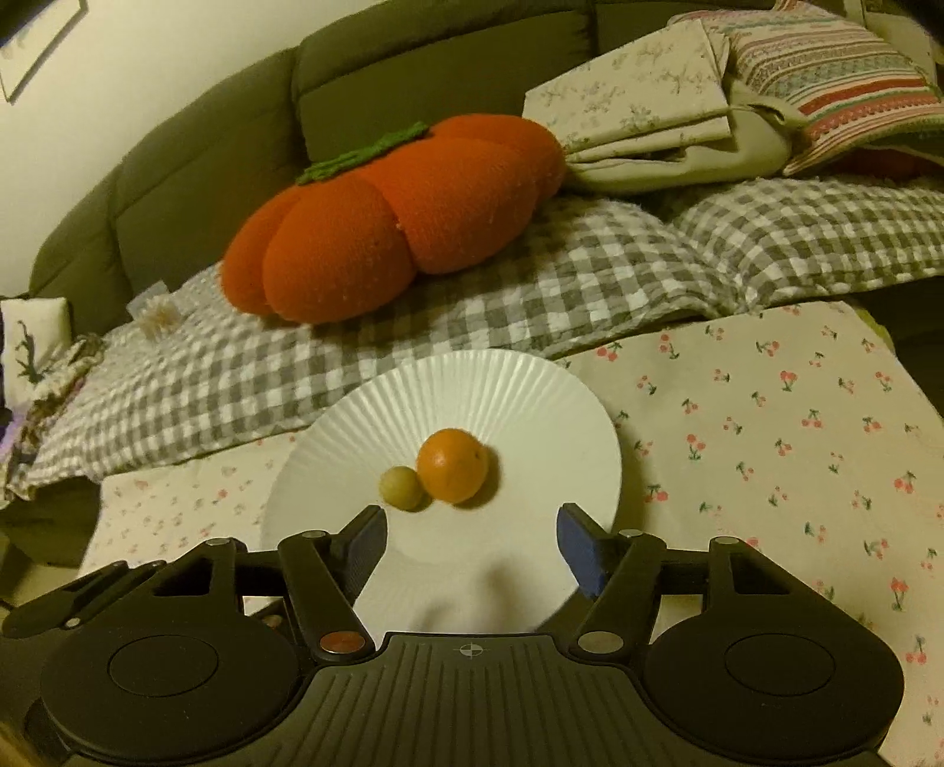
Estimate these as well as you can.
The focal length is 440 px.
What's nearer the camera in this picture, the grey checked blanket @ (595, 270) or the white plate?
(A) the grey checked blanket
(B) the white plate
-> (B) the white plate
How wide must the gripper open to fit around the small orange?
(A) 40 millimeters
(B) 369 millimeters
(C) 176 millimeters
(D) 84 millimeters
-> (A) 40 millimeters
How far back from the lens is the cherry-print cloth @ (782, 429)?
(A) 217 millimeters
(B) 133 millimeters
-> (A) 217 millimeters
